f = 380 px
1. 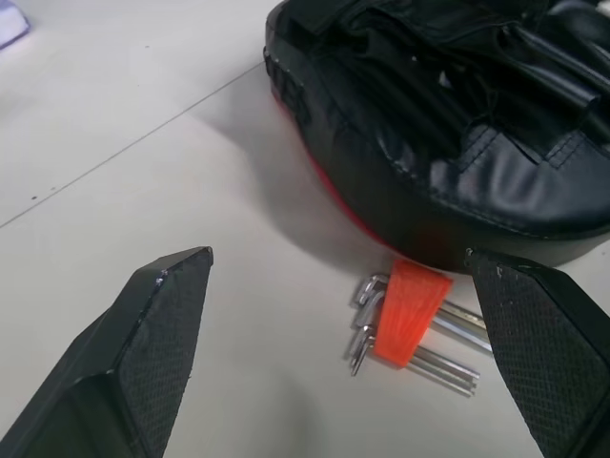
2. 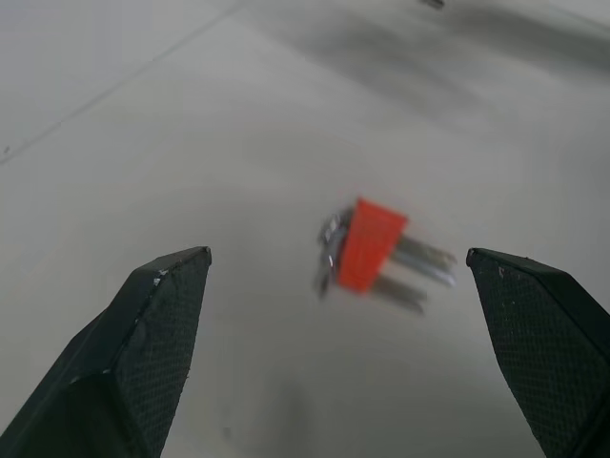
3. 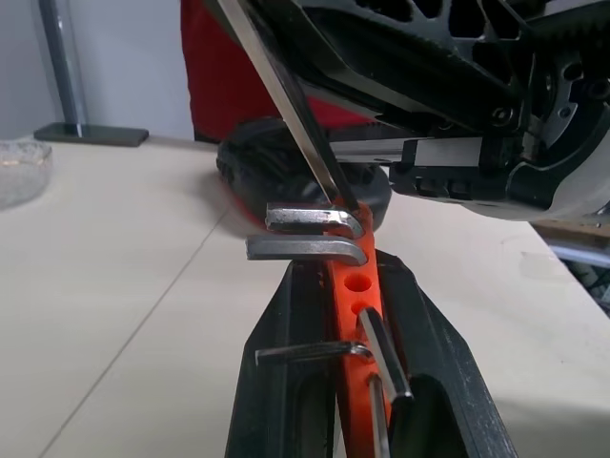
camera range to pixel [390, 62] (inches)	3
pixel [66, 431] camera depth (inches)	8
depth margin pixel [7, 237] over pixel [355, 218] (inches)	11
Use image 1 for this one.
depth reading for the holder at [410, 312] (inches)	6
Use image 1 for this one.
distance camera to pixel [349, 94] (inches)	7
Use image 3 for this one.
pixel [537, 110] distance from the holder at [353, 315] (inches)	3
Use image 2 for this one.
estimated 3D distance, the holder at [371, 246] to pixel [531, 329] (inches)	4
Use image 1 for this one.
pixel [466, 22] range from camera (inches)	7
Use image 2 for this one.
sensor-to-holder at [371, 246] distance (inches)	7
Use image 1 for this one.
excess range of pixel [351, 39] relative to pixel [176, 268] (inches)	4
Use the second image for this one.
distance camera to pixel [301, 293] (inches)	7
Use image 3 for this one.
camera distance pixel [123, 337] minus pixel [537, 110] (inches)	7
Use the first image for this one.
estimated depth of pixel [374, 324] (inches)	6
